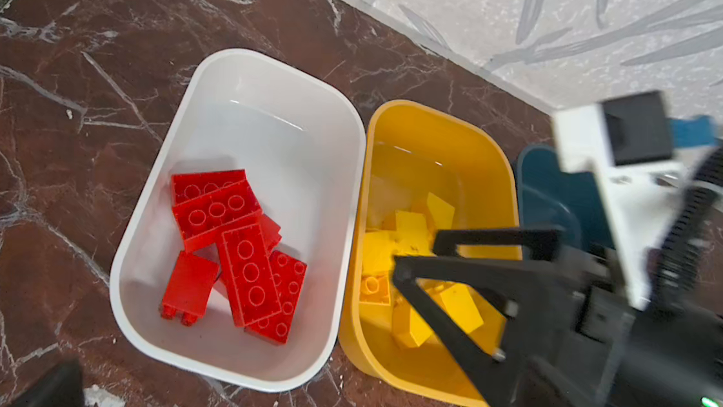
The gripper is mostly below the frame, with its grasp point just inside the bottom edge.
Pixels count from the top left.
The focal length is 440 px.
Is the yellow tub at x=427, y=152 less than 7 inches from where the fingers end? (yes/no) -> no
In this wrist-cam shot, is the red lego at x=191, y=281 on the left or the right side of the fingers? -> left
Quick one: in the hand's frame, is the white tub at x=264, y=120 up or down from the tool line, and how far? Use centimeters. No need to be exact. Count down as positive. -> 10
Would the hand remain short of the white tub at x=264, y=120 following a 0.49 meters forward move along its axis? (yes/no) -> no
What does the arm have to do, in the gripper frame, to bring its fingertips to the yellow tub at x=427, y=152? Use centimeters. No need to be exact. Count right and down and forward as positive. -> 15, 14, 36
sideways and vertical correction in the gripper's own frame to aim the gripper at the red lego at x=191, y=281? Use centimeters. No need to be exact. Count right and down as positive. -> -8, 15
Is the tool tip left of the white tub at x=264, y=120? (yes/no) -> no
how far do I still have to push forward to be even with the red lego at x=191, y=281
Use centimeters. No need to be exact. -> 19
